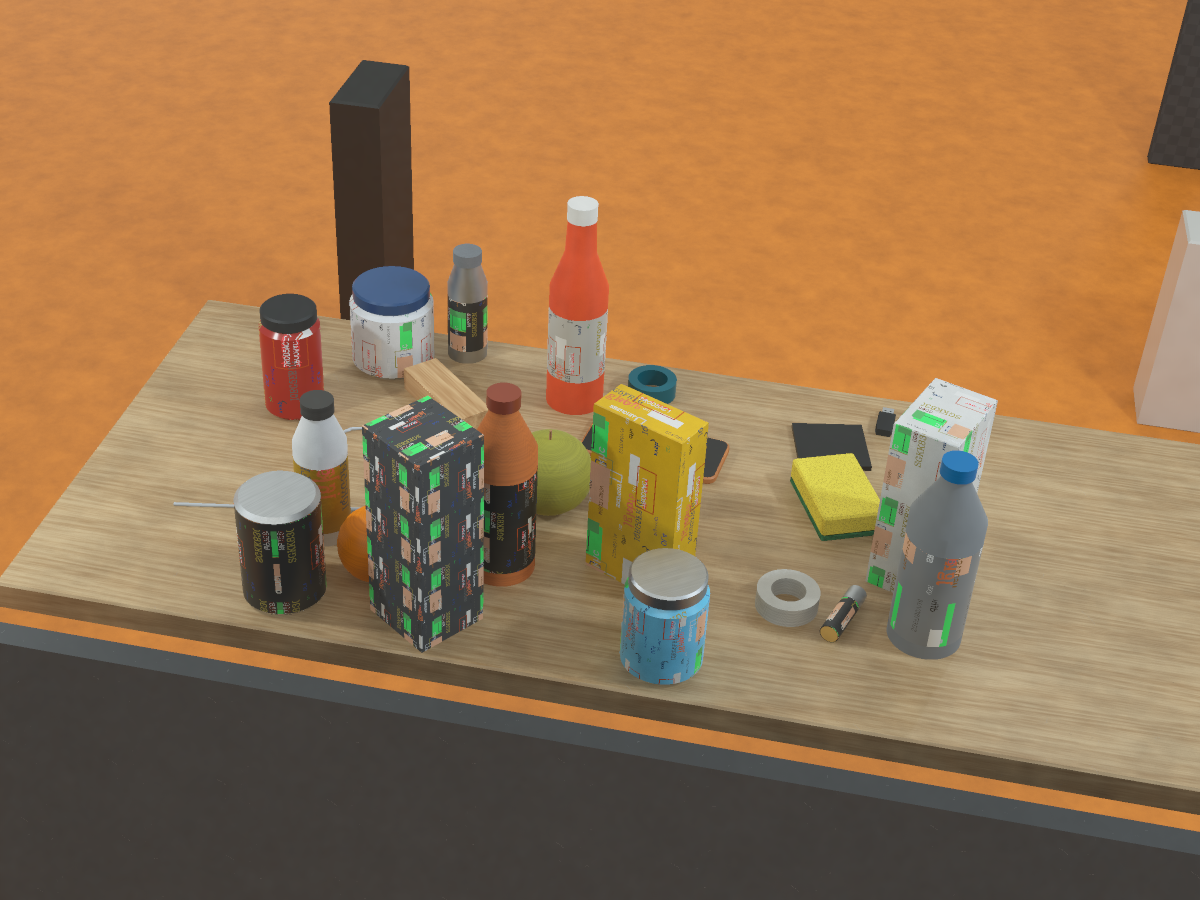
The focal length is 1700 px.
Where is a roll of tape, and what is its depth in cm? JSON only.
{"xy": [783, 608], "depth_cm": 150.8}
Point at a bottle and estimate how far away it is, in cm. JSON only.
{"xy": [467, 306], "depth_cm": 179.3}
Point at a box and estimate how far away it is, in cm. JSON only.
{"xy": [642, 480], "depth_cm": 147.4}
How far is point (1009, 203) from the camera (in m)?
4.010
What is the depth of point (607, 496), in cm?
151.1
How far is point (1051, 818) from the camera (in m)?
1.096
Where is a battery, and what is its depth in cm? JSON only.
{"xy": [843, 613], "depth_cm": 150.8}
